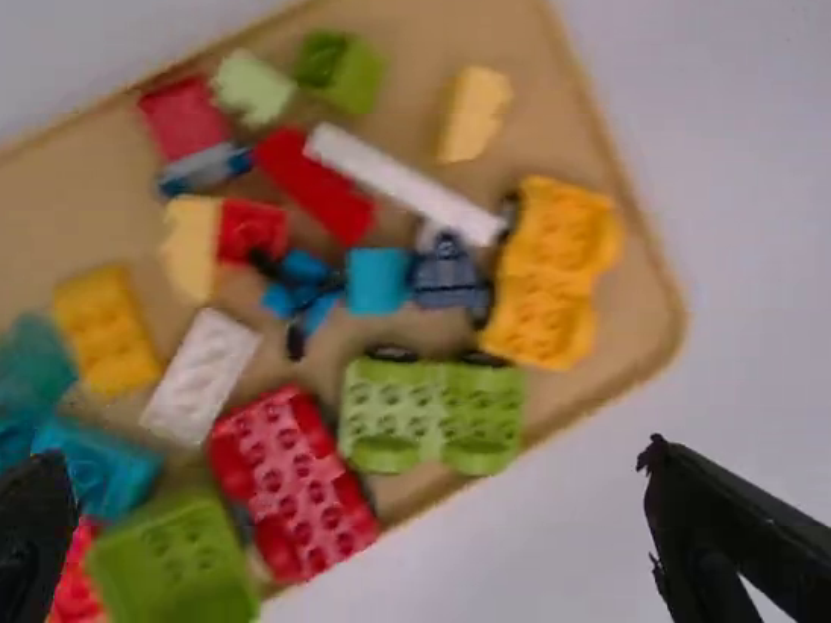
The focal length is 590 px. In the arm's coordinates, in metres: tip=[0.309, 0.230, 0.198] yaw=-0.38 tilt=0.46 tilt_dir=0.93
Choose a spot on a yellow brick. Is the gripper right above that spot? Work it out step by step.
Yellow brick: at (105, 332)
Spot straight below the gripper: (309, 329)
Gap right in the picture: about -0.100 m
Gap up in the picture: about 0.000 m
Picture right, in the arm's axes = (cos(yaw), sin(yaw)) = (cos(-0.38), sin(-0.38)) = (0.929, -0.371)
Picture up, in the arm's axes = (-sin(yaw), cos(yaw)) = (0.371, 0.929)
Move = gap right * picture right + gap up * picture up = -0.100 * (0.929, -0.371) + 0.000 * (0.371, 0.929) = (-0.093, 0.037) m
New position = tip + move = (0.309, 0.230) + (-0.093, 0.037) = (0.216, 0.267) m
Distance to move = sqrt((-0.093)^2 + 0.037^2) = 0.100 m
Lined up (within 0.02 m)? 0.100 >= 0.02, so no
